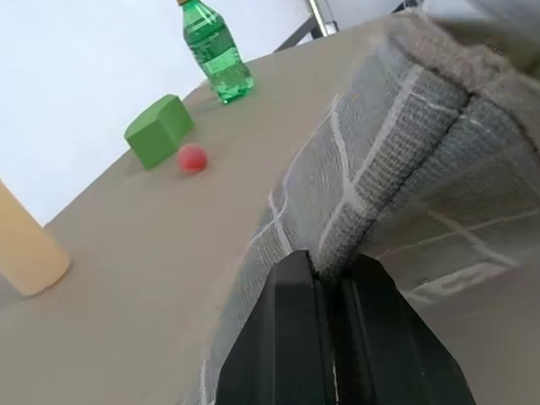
**Does pixel <375, 297> or pixel <442, 287> sit farther from the camera?**
pixel <442, 287>

**Does pixel <467, 206> or pixel <49, 270> sit farther from the camera?**
pixel <49, 270>

**Please tell me the depth of pixel <360, 206> as seen from the camera. (in centimeters) Leave out the unit.**
7.3

**Less than 4 cm between the lens and pixel <475, 134>? True or false?**
false

